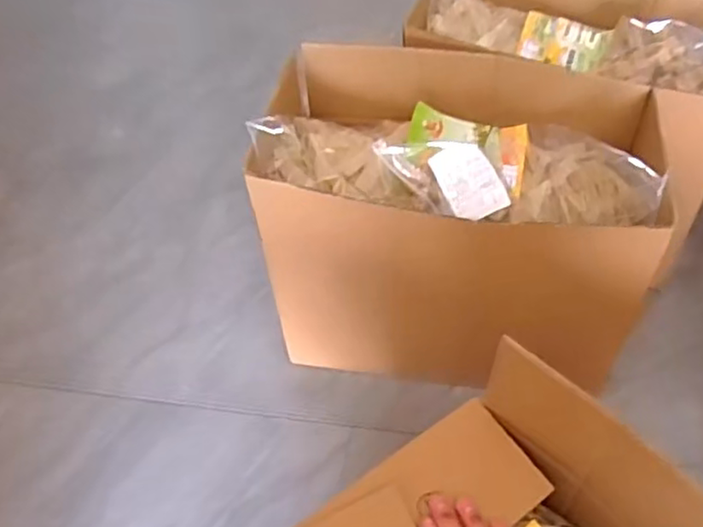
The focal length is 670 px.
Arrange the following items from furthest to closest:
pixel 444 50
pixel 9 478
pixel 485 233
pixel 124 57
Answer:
pixel 124 57
pixel 9 478
pixel 444 50
pixel 485 233

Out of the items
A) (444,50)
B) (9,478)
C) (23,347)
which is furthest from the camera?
(23,347)

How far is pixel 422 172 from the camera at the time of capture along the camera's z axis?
66.1 centimetres

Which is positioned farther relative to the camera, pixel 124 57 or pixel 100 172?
pixel 124 57

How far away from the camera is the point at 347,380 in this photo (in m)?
0.91

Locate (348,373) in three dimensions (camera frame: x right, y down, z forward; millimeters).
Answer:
(2, 146, 923)

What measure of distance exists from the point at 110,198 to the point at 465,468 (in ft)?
2.53

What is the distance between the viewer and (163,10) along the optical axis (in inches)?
64.40

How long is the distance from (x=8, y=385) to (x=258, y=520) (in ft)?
1.17

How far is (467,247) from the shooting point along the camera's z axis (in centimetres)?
68.9

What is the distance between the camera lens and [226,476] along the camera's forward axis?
0.83 metres

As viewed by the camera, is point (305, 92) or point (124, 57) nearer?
point (305, 92)

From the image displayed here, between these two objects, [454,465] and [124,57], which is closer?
[454,465]

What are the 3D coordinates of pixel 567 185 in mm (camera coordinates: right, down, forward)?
(240, -86, 711)

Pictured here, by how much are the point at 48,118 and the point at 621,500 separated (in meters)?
1.09

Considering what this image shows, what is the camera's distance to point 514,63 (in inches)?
29.06

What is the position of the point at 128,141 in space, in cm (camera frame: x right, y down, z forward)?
(-36.2, -20.7, 118.0)

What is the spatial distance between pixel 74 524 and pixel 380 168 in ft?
1.67

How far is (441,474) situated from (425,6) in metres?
0.57

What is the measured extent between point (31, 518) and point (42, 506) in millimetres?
14

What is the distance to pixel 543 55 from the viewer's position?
817mm

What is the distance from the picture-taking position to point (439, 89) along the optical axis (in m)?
0.78

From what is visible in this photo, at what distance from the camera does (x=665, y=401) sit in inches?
39.94
